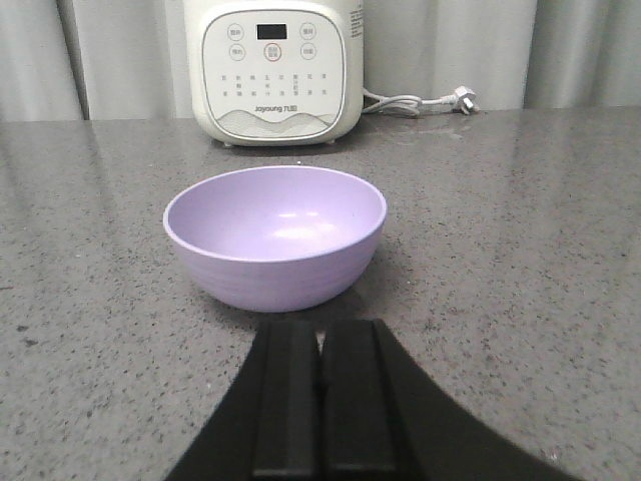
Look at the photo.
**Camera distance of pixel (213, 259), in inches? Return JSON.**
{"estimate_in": 9.8}

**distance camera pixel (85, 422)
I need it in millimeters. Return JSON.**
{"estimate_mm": 230}

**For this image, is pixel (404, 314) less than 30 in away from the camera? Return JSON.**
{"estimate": true}

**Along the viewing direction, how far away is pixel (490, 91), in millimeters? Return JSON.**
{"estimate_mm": 725}

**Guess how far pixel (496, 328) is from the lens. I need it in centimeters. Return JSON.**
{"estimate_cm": 28.5}

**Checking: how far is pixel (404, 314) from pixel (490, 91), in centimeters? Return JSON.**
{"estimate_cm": 53.1}

